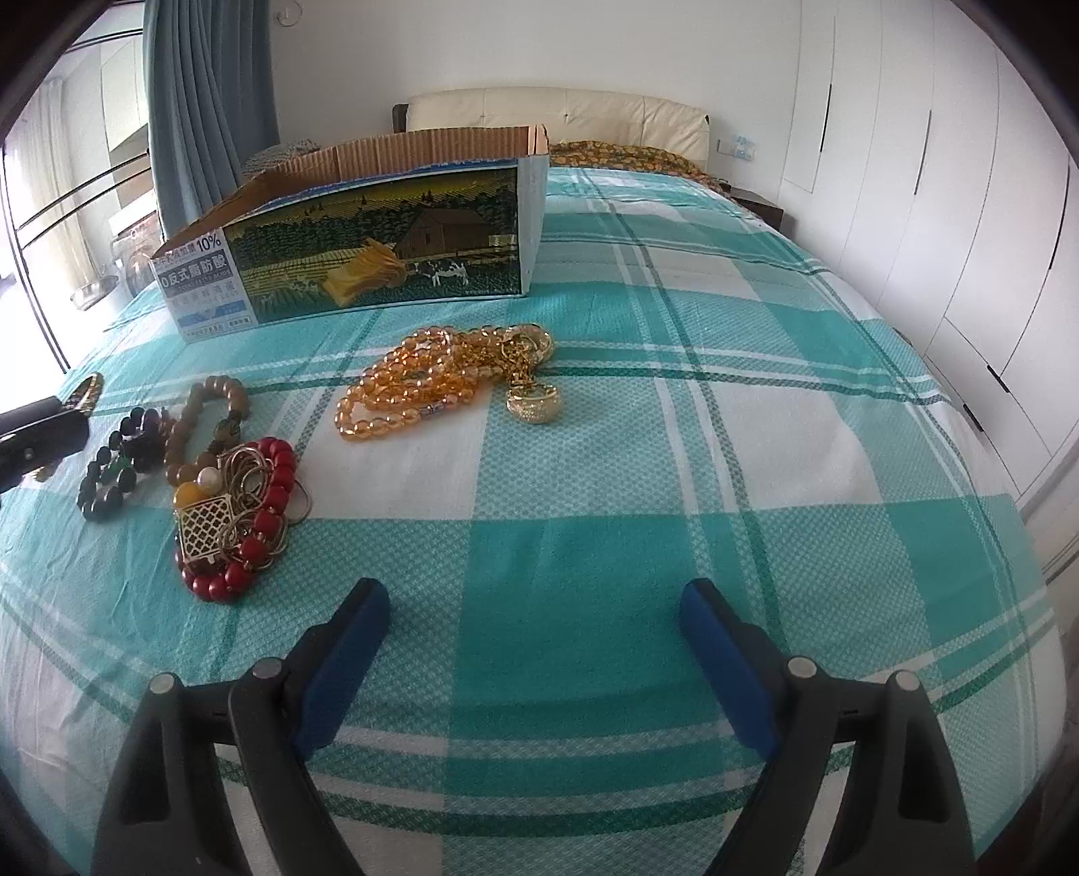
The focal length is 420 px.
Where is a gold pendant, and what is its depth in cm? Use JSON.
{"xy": [537, 403], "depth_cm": 16.5}
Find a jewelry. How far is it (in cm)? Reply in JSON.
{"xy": [436, 369], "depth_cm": 16.6}
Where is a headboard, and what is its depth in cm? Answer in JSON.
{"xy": [574, 114], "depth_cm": 158.0}
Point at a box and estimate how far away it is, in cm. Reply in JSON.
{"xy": [410, 217], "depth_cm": 18.9}
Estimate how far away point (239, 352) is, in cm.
21.4
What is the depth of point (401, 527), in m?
0.134
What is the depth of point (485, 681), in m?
0.101
